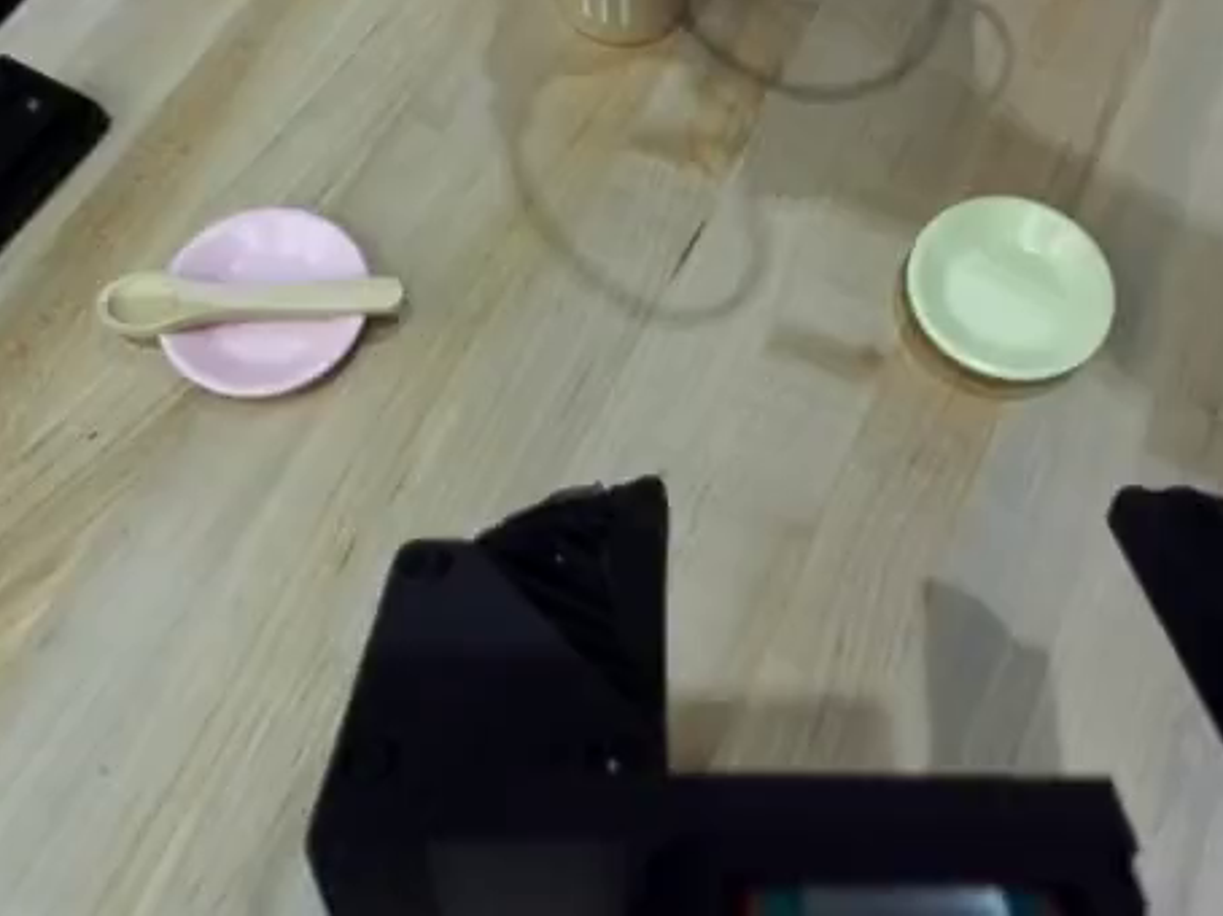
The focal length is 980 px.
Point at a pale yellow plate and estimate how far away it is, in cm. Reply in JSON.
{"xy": [1011, 286], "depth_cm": 38.5}
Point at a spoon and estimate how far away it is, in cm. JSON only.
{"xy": [154, 305], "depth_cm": 36.3}
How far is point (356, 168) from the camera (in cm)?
40.3
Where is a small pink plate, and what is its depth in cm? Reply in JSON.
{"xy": [268, 243], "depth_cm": 38.1}
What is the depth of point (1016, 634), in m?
0.34
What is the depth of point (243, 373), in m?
0.36
